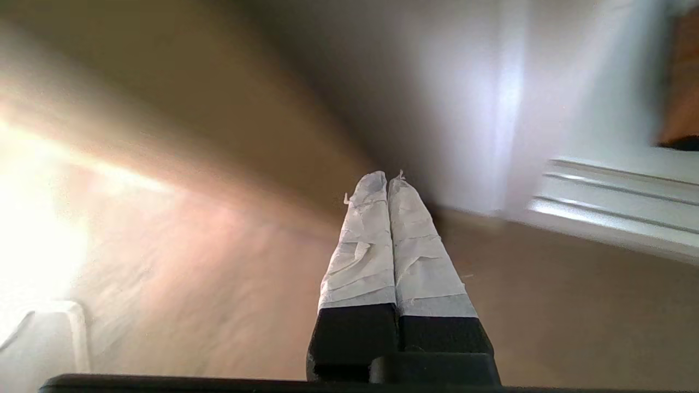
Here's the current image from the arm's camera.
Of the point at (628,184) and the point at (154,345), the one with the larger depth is the point at (154,345).
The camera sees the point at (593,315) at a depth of 58.1 cm.
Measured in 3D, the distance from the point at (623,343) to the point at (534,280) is 15.3 cm.
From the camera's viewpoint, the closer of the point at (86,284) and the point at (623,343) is the point at (623,343).
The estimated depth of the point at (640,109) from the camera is 56.0 cm.
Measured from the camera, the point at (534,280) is 62.1 cm away.
